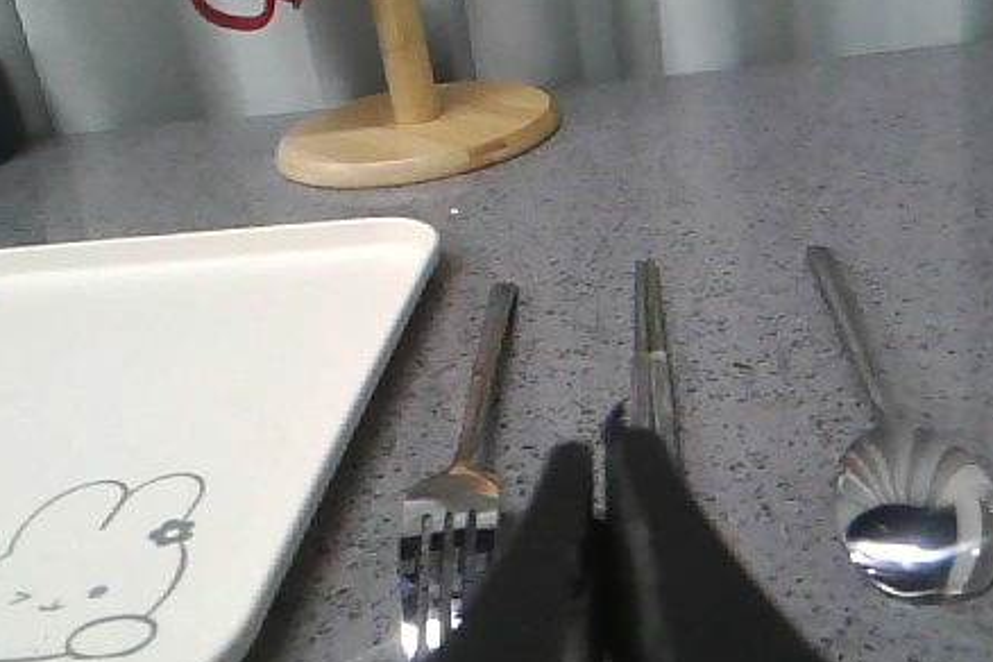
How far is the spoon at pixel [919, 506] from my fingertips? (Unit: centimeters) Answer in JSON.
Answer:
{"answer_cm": 15.9}
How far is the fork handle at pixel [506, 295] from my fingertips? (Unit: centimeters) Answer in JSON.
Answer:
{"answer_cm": 28.7}
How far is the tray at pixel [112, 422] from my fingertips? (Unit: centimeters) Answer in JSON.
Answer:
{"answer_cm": 28.1}
